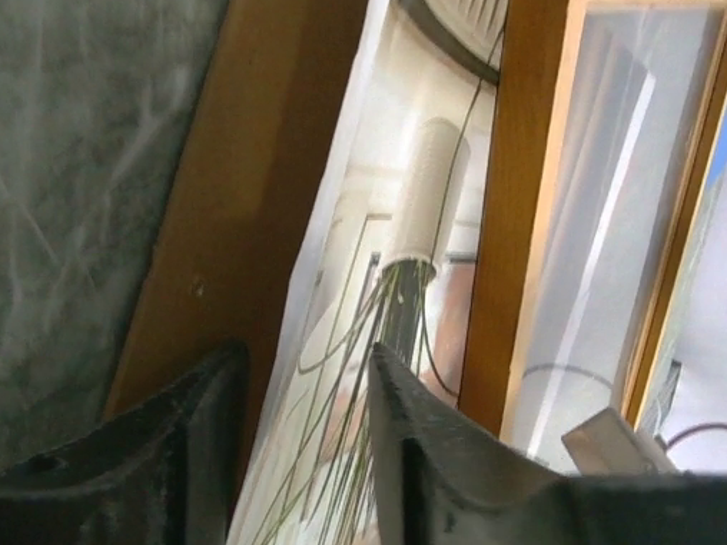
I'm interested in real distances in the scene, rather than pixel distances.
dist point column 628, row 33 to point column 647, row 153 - 11.9 cm.
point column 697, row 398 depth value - 84.9 cm.
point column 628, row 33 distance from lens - 30.4 cm.
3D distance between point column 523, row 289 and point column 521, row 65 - 8.1 cm.
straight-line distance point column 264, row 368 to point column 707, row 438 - 87.6 cm.
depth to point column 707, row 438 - 85.8 cm.
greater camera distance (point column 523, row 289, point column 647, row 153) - Point column 647, row 153.
